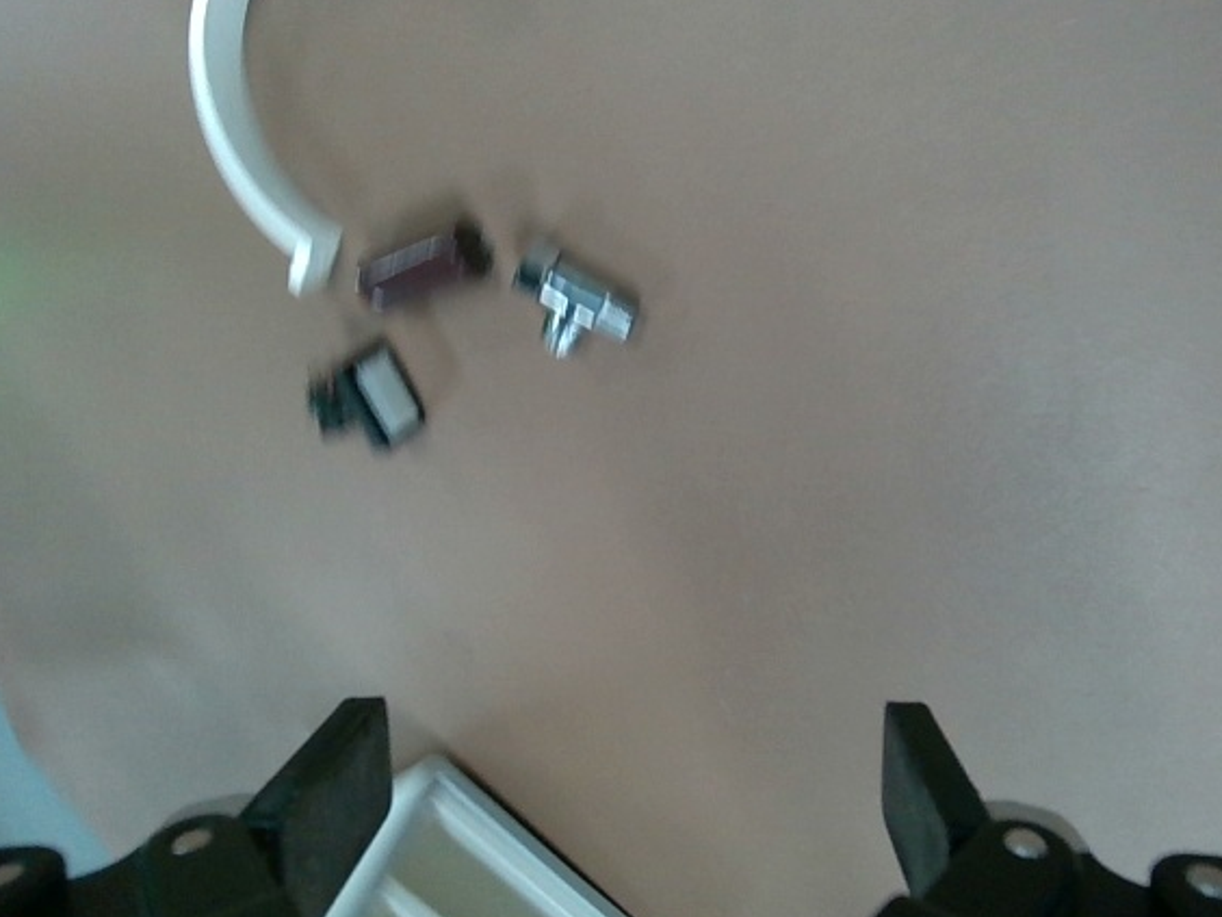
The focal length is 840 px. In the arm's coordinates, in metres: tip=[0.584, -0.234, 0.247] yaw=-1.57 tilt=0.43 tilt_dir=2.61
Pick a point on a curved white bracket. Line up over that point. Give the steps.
Curved white bracket: pixel (219, 74)
Spot straight below the gripper: (788, 327)
Error right in the image: about -0.262 m
Error up in the image: about 0.110 m
Image right, in the arm's axes = (cos(yaw), sin(yaw)) = (cos(-1.57), sin(-1.57)) = (0.001, -1.000)
Image up, in the arm's axes = (-sin(yaw), cos(yaw)) = (1.000, 0.001)
Move = error right * image right + error up * image up = -0.262 * (0.001, -1.000) + 0.110 * (1.000, 0.001) = (0.110, 0.262) m
Goal = tip + move = (0.584, -0.234) + (0.110, 0.262) = (0.694, 0.028) m
Distance to move = sqrt(0.110^2 + 0.262^2) = 0.284 m
Lined up before the move (within 0.02 m)? 0.284 >= 0.02, so no
